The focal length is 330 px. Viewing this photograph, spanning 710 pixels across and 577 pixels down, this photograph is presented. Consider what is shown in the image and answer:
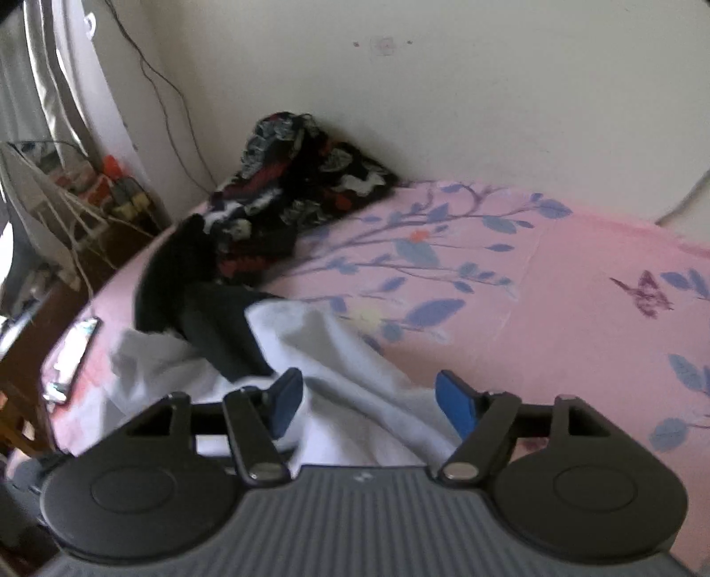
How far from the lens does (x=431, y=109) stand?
1.215 feet

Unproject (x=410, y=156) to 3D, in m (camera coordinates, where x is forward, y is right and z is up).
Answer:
(0.442, 0.065, 0.201)

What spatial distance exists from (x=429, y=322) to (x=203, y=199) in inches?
29.22

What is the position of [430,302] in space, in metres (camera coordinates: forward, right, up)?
(0.297, 0.059, -0.005)

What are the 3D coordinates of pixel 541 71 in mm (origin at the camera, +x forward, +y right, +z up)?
(258, 191, 245)

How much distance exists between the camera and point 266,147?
42.1 cm

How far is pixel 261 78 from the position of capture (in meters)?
0.46

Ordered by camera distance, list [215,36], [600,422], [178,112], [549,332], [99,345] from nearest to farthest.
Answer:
1. [600,422]
2. [549,332]
3. [99,345]
4. [215,36]
5. [178,112]

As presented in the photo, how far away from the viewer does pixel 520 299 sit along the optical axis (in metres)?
0.28

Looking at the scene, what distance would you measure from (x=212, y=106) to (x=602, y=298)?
0.75m

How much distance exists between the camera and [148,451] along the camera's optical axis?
0.05 meters

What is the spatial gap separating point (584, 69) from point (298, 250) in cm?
40.1

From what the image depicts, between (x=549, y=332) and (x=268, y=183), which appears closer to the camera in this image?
(x=549, y=332)

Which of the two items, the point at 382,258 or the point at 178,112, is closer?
the point at 382,258

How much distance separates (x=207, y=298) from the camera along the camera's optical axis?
30.7 centimetres

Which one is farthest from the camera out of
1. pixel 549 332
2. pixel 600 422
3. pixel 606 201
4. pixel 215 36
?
pixel 215 36

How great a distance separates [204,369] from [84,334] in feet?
1.10

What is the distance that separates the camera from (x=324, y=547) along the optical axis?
3.9 cm

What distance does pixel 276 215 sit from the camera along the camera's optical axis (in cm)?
41.1

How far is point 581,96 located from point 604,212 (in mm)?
145

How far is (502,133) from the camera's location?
1.121 ft

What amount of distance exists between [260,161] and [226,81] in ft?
0.86

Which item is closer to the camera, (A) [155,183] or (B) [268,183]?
(B) [268,183]
